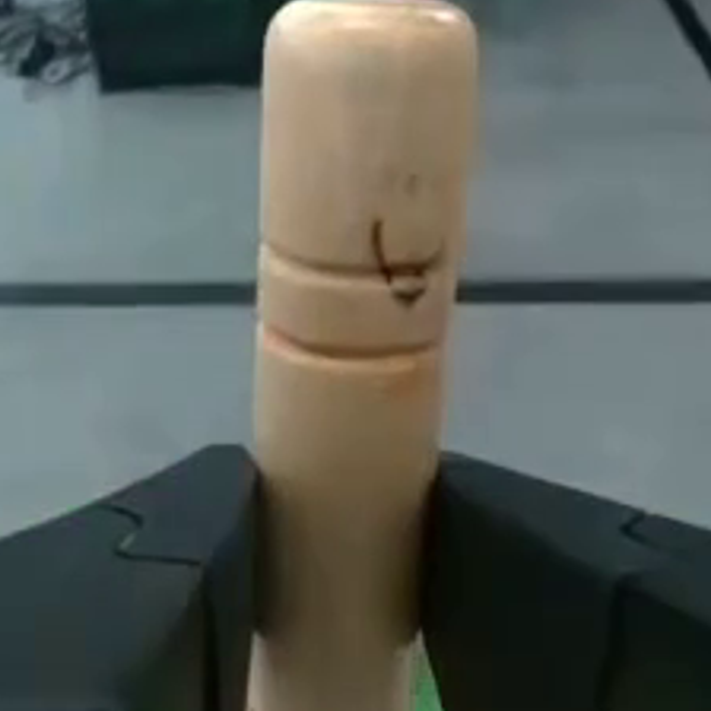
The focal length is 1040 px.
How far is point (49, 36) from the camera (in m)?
2.88
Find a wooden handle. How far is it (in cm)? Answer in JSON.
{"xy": [369, 55], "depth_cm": 8.3}
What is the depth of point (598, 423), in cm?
168.6
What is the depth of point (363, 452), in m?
0.09
